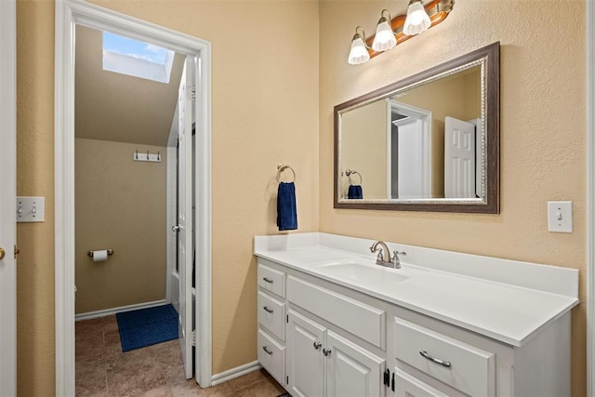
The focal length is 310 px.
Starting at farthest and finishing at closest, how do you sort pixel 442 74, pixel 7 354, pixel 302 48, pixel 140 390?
pixel 302 48, pixel 140 390, pixel 442 74, pixel 7 354

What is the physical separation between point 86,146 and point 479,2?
320cm

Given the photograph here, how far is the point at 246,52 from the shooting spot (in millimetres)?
2041

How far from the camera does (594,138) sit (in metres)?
1.08

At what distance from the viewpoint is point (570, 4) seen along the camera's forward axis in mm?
1147

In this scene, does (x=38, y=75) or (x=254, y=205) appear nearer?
(x=38, y=75)

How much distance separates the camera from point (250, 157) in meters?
2.05

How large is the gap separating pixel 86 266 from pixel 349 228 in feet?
8.30

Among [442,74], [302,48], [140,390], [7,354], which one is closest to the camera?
[7,354]

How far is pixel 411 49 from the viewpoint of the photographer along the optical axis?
1.71 meters

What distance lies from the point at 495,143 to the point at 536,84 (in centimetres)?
26

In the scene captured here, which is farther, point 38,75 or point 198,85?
point 198,85

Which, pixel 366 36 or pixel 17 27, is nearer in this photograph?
pixel 17 27

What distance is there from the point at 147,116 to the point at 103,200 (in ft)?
3.05

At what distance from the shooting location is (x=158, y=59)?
2.62 metres

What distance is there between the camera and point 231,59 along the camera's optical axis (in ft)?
6.48

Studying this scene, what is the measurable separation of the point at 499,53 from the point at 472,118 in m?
0.28

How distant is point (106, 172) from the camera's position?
9.82 feet

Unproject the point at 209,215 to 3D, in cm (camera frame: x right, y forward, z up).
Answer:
(-54, 188, -10)

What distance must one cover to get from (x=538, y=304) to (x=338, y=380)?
0.85 m

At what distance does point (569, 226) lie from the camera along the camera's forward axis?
1.14 meters

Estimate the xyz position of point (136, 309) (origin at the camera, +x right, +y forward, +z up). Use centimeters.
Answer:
(-163, 310, -112)

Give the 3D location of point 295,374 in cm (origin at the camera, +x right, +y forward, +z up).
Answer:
(-1, 166, -95)
